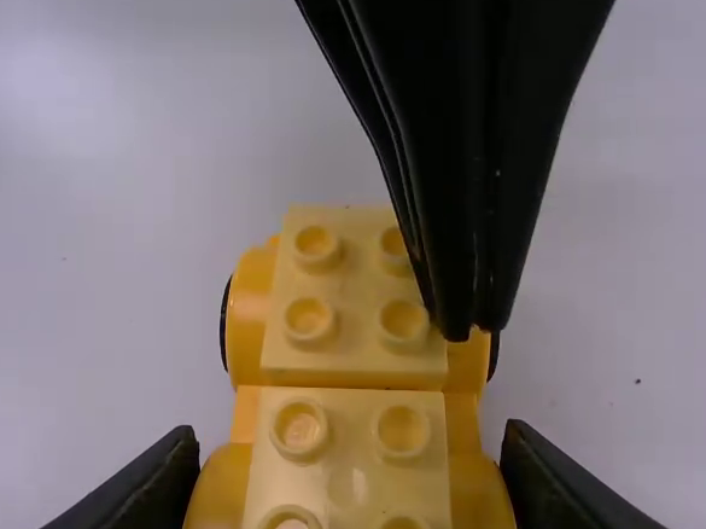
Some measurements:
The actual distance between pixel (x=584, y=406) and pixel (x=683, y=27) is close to 18cm.
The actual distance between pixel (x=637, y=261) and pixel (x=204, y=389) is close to 13cm.
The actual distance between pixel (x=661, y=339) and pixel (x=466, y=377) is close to 7cm.
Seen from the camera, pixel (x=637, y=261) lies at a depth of 14cm.
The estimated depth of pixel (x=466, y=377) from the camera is 10cm.
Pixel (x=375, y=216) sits 10cm from the camera.
